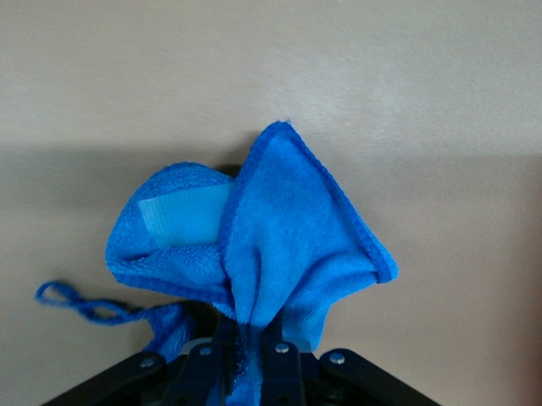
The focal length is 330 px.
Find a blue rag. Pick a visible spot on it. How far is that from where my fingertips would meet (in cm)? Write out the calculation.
Where the fingertips would meet: at (251, 323), depth ≈ 16.4 cm
Blue rag: at (258, 244), depth ≈ 14.1 cm
Forward = object depth - fingertip depth = 14.1 - 16.4 = -2.3 cm
Right of the fingertips ≈ 0.5 cm
Down from the fingertips ≈ -4.2 cm
Distance = √(forward² + right² + down²) = √((-2.3)² + 0.5² + (-4.2)²) = 4.8 cm
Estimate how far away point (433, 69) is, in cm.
16.5
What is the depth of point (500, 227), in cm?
18.8
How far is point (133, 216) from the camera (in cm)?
13.7
